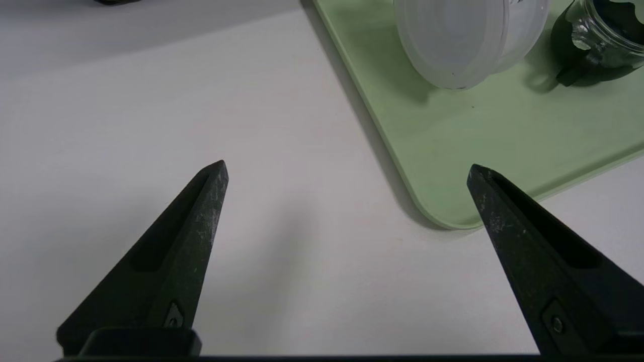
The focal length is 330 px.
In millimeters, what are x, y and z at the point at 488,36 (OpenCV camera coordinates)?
(100, -88, 193)

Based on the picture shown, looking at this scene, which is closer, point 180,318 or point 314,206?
point 180,318

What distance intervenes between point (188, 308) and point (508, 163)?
25.0 cm

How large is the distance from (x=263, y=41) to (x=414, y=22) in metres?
0.121

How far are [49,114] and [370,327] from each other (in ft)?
0.872

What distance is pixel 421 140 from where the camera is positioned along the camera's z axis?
0.249 m

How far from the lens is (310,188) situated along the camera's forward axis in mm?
230

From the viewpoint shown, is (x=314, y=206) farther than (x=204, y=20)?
No

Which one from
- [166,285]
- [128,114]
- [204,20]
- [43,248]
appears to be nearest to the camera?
[166,285]

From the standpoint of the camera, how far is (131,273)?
0.073m

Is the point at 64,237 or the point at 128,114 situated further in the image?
the point at 128,114

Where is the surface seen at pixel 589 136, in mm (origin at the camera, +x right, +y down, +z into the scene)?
(223, -39, 266)

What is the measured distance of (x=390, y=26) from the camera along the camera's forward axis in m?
0.281

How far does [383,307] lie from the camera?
0.210 m

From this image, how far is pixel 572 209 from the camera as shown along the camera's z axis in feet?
0.806

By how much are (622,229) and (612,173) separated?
46mm

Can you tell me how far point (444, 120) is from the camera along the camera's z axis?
25.6 cm

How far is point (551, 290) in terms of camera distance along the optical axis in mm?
79

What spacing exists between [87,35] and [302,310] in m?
0.266

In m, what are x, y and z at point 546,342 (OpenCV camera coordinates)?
(0.057, 0.040, 0.081)

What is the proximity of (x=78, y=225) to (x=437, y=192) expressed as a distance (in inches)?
9.61

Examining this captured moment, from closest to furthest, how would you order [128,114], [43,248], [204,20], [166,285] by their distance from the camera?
1. [166,285]
2. [43,248]
3. [128,114]
4. [204,20]

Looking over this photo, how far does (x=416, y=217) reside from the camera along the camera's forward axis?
0.232 meters
